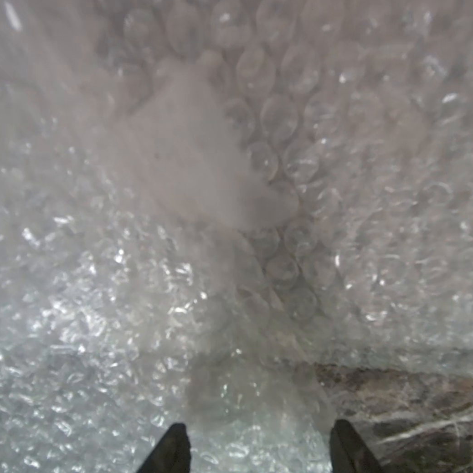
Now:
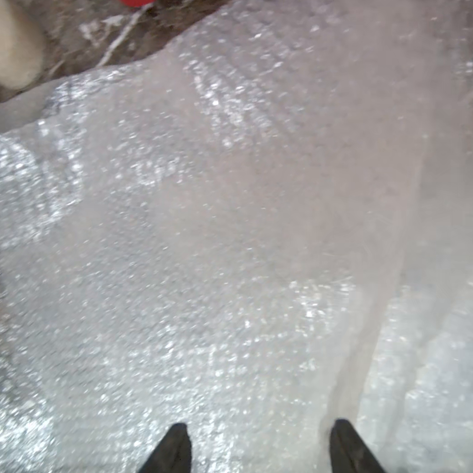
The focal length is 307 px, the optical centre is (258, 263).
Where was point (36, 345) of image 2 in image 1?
out of view
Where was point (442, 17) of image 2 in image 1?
out of view
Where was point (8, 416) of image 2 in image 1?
out of view
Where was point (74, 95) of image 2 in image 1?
out of view
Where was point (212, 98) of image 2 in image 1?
out of view
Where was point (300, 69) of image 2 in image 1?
out of view
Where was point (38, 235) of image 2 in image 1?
out of view
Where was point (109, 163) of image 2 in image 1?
out of view
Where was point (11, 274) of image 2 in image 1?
out of view
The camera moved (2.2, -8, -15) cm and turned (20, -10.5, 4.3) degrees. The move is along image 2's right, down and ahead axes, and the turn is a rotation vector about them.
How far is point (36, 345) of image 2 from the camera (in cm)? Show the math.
Match in image 1: out of view, so can't triangulate
Depth ~ 27.7 cm
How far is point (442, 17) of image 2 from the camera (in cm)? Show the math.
Match in image 1: out of view, so can't triangulate
Depth ~ 20.9 cm
